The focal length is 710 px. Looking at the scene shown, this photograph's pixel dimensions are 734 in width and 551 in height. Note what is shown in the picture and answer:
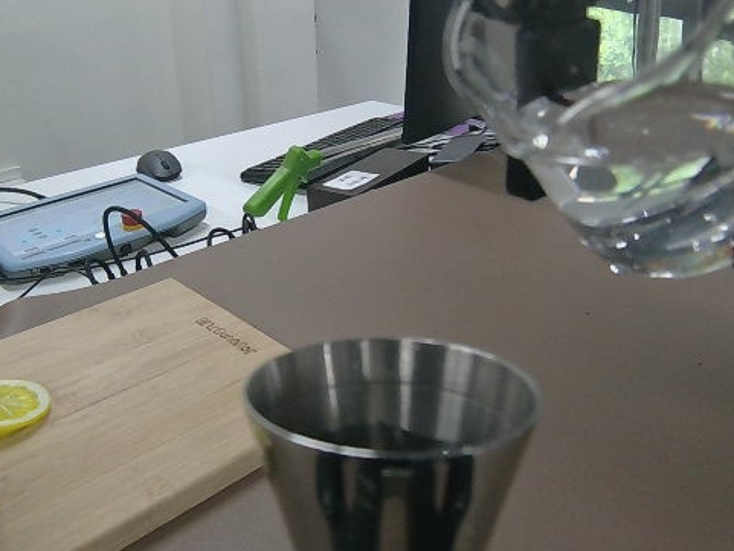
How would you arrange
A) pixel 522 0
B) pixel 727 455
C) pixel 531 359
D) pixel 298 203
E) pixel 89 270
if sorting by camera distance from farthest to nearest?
pixel 298 203 → pixel 89 270 → pixel 531 359 → pixel 727 455 → pixel 522 0

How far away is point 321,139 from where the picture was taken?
1.387 meters

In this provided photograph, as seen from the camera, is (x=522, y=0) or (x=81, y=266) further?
(x=81, y=266)

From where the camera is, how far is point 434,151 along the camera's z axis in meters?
1.191

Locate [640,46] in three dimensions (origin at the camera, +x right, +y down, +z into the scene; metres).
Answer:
(0.044, -0.037, 0.117)

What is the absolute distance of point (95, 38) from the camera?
251.0cm

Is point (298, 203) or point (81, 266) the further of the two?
point (298, 203)

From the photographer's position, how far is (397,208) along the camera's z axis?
821mm

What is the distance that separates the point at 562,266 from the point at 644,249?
561mm

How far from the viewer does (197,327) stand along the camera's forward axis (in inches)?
21.47

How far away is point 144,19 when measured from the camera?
8.602 ft

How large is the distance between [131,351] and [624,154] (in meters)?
0.453

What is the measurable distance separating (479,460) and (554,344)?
1.505 feet

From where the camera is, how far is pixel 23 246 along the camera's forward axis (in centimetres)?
92.1

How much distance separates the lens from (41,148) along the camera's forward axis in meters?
2.494

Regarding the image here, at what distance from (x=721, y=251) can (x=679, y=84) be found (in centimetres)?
3.3

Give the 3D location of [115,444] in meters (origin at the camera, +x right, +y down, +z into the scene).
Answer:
(-0.151, 0.102, 0.420)

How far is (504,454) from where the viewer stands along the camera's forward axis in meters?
0.120

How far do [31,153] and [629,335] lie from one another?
2416 mm

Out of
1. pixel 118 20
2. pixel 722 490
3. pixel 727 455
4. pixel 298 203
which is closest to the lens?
pixel 722 490

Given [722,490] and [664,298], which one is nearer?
[722,490]

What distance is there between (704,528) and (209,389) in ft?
0.989

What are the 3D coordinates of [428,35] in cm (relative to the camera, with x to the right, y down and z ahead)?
(7.8, -30.8, 91.0)
